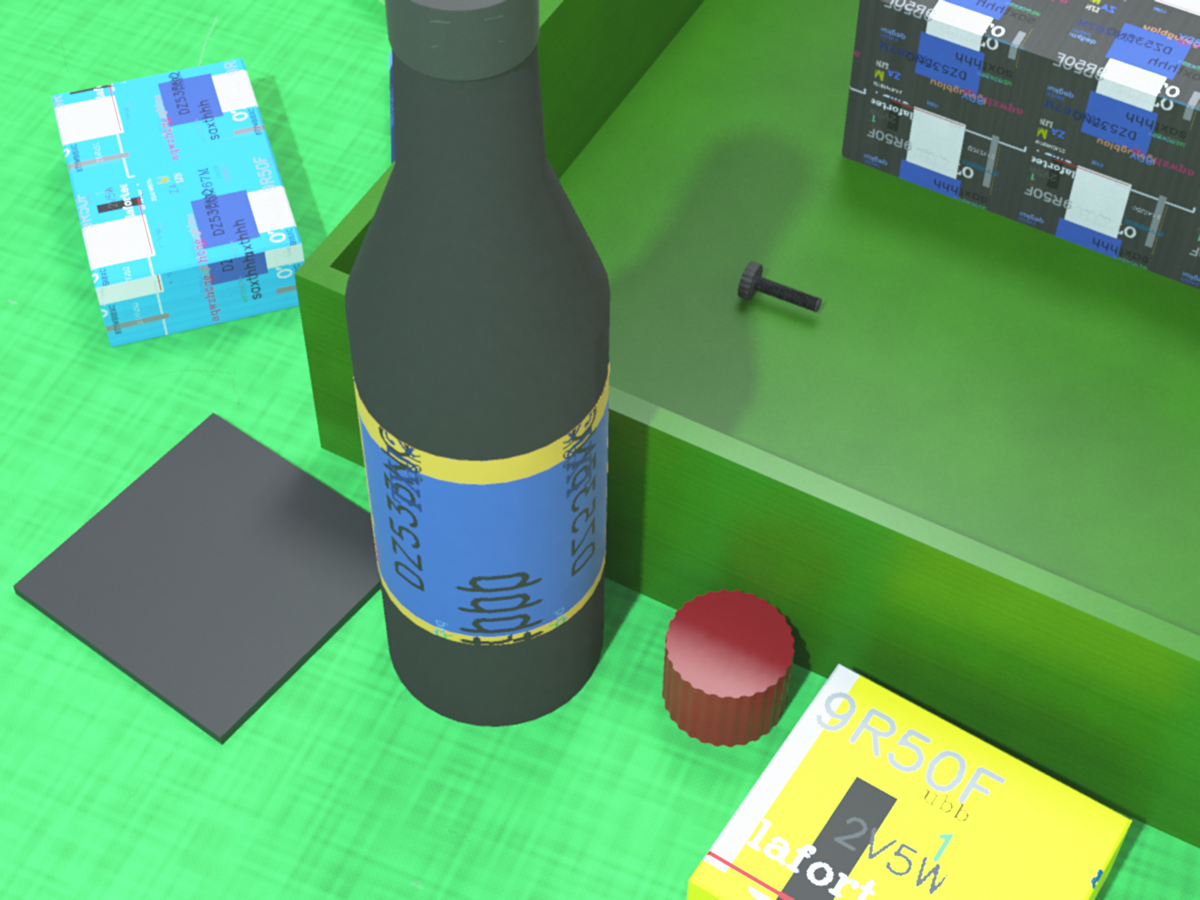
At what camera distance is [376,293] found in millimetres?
445

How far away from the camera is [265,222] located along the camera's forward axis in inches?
24.90

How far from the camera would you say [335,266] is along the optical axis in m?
0.560

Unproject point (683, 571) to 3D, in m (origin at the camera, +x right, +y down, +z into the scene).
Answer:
(0.023, 0.033, 0.562)

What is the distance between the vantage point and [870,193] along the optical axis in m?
0.679

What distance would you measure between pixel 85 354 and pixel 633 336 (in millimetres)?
169

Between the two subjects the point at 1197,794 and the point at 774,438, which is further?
the point at 774,438

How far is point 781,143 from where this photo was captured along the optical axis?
694 mm

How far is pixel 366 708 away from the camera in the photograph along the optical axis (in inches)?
21.92

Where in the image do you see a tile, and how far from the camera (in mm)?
(211, 576), 579 mm

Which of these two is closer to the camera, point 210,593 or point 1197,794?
point 1197,794

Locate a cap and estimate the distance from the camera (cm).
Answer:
(727, 668), 53.7 cm

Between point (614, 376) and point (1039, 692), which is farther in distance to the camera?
point (614, 376)

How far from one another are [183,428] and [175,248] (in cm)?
5.5

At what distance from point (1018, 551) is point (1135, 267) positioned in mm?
124

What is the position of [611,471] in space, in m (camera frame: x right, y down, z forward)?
(0.003, 0.006, 0.546)

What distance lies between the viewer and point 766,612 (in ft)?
1.797

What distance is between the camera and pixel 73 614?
57.0 centimetres

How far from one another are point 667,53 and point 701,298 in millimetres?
117
